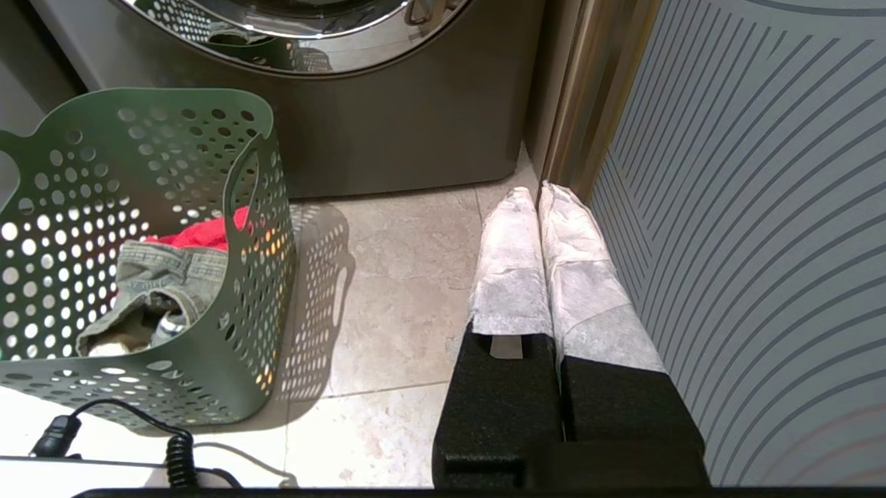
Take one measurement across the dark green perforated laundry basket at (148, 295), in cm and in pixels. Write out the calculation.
Real size ~ 40.9 cm
Edge pixels: (148, 89), (148, 412)
Apparent size = 412 - 89 = 323 px
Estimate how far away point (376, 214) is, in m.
0.942
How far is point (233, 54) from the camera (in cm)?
68.6
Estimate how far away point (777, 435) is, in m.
0.275
